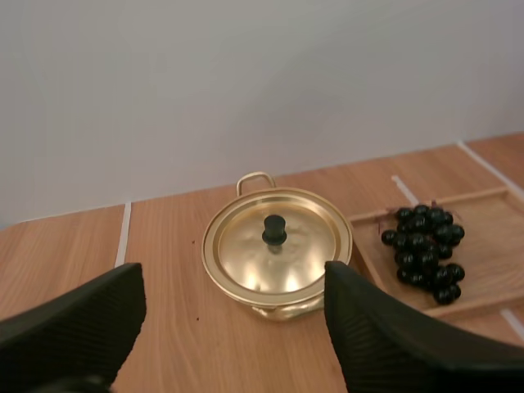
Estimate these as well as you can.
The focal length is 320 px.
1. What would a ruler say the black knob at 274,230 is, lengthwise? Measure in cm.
3.4 cm.
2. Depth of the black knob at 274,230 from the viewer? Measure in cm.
33.8 cm.
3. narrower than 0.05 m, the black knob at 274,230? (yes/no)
Yes.
